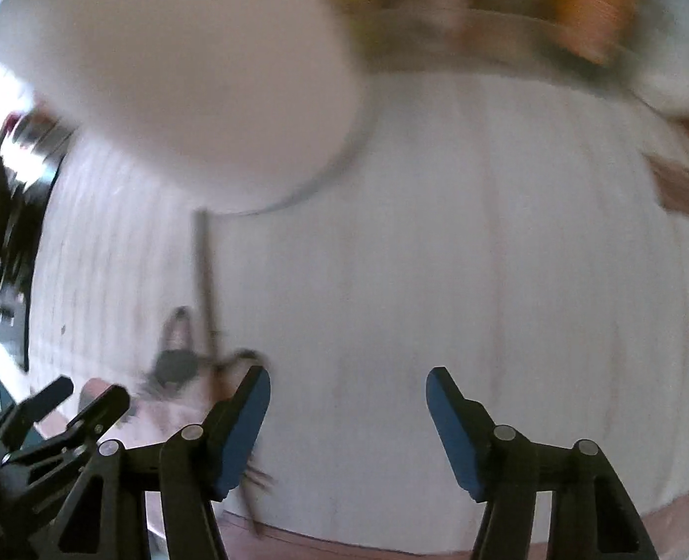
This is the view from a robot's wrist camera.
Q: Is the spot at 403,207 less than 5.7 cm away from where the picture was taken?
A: no
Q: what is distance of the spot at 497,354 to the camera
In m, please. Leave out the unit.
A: 0.116
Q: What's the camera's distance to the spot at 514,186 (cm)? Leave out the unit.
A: 12.6
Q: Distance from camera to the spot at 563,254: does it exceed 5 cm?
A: yes
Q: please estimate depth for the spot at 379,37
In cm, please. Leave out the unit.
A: 16.4
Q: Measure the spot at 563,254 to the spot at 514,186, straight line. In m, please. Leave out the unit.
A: 0.040
